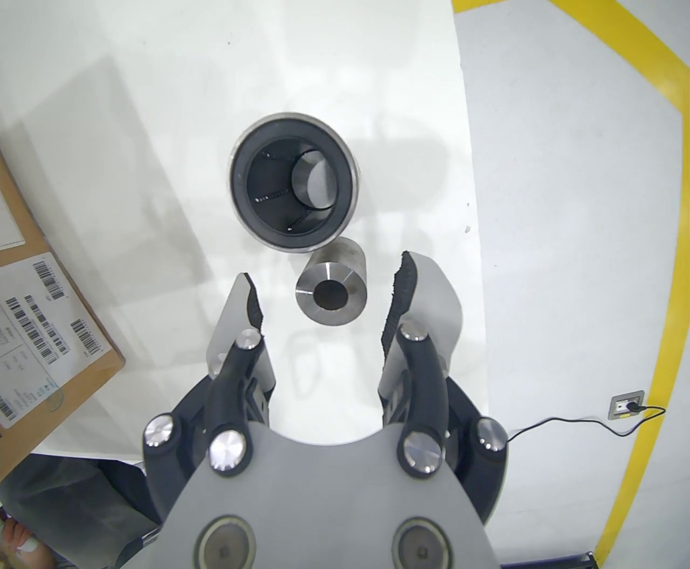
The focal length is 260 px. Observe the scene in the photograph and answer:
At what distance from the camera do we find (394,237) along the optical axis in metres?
0.166

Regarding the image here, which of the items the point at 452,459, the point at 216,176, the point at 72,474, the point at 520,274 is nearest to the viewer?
the point at 452,459

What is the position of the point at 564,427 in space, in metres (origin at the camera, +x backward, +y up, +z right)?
(-0.901, -0.593, 0.891)

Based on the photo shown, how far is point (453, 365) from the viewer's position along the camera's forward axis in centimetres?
19.8

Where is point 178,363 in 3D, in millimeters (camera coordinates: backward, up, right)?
(-239, -85, -147)

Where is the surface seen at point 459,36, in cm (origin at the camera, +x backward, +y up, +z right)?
(-56.9, 57.2, 30.3)

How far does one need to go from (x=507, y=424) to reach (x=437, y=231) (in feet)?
3.811

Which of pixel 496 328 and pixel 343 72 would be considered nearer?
pixel 343 72

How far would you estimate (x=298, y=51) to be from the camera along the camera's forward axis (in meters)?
0.131

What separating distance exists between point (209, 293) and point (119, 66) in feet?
0.523

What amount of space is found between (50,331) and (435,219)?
30.0cm

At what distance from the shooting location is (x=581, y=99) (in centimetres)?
56.0

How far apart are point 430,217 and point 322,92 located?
95mm

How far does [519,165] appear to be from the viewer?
646 millimetres

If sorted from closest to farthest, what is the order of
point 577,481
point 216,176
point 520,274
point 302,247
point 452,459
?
1. point 452,459
2. point 302,247
3. point 216,176
4. point 520,274
5. point 577,481

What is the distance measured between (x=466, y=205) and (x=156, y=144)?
0.200 meters

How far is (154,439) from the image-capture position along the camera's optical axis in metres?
0.068

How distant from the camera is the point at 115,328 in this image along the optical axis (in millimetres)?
232

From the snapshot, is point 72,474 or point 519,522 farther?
point 519,522

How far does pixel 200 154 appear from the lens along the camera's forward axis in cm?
16.2

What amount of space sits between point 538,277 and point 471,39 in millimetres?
665

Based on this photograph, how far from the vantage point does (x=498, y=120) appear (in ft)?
2.030

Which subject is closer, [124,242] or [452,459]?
[452,459]
